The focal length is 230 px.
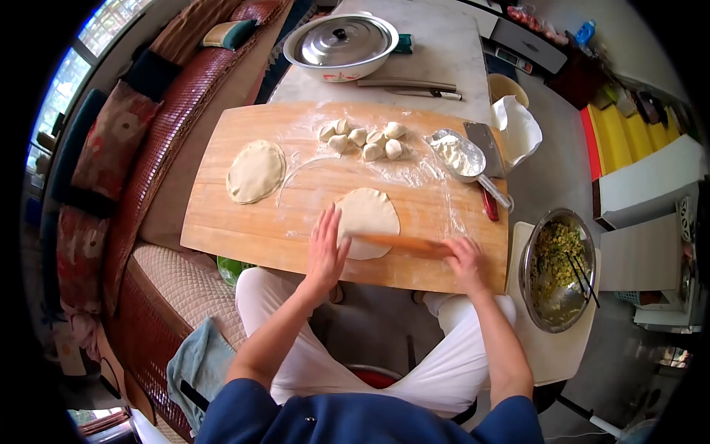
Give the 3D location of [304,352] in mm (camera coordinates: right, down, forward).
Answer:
(-139, 262, 435)

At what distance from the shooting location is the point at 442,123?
1.897 feet

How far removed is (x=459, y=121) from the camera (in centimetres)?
58.0

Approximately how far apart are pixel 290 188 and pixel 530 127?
827 mm

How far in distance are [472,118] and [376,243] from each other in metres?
0.51

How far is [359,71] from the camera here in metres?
0.56

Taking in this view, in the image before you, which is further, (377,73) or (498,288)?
(377,73)

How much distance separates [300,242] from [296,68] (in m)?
0.66

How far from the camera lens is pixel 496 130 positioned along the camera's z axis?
0.57 m

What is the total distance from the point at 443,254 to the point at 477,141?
35.0 cm

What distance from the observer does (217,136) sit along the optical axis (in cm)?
59.3

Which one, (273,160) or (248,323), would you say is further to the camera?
(273,160)

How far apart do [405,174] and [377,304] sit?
58.4cm

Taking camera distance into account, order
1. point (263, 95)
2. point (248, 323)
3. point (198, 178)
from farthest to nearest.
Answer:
point (263, 95)
point (198, 178)
point (248, 323)

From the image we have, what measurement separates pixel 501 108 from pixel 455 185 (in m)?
0.38

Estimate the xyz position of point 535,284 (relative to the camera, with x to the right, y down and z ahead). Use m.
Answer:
(0.494, 0.155, 0.525)

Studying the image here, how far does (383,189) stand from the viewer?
0.54 meters

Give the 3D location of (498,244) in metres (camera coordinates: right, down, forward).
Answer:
(0.331, 0.031, 0.509)

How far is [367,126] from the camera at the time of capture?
0.58m

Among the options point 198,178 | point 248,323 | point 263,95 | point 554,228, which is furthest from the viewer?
point 263,95

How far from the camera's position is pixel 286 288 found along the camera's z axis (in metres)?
0.53

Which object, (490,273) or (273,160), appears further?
(273,160)

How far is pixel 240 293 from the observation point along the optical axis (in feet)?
1.50
